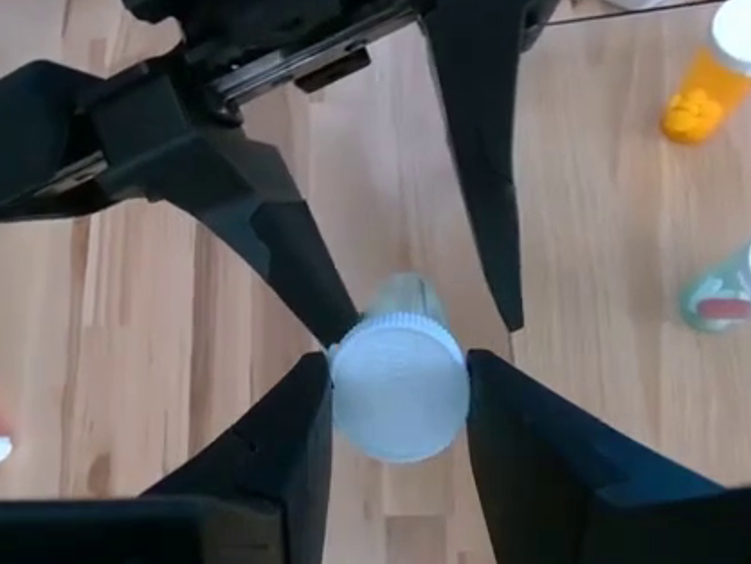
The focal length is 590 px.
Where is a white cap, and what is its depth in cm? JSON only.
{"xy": [400, 395], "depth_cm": 10.2}
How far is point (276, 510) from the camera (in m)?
0.057
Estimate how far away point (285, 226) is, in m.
0.154
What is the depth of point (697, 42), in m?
0.255
